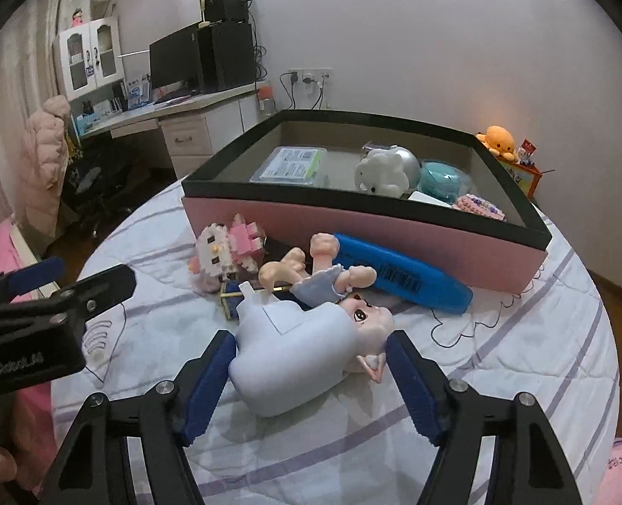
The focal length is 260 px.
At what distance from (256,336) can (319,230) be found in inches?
3.55

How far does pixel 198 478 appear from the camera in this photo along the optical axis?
3.21 inches

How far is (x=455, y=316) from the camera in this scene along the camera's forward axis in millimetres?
151

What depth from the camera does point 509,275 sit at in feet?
0.50

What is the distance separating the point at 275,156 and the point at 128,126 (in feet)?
4.54

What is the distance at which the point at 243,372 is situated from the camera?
0.09m

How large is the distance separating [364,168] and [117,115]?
224.2 centimetres

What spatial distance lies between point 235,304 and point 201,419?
3.46 inches

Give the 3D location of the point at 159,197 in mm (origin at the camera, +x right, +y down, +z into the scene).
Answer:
(-185, -70, 278)

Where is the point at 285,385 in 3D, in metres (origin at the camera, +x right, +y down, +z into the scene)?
(-0.010, 0.051, 0.091)

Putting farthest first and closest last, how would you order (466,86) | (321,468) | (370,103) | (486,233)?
1. (370,103)
2. (466,86)
3. (486,233)
4. (321,468)

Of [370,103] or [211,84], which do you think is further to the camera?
[370,103]

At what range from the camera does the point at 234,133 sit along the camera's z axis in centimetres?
111.5

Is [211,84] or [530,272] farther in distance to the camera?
[211,84]

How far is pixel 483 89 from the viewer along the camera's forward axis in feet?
2.72

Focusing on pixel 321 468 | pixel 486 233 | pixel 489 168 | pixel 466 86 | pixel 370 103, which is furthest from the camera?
pixel 370 103

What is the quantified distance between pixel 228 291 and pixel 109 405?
4.02 inches

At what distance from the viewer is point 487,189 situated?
0.785 ft

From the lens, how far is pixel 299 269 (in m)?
0.14

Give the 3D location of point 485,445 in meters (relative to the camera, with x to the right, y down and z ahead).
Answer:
(0.093, 0.099, 0.085)

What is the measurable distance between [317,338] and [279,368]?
0.061 ft

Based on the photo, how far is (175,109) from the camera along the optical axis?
902 mm

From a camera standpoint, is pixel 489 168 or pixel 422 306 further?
pixel 489 168
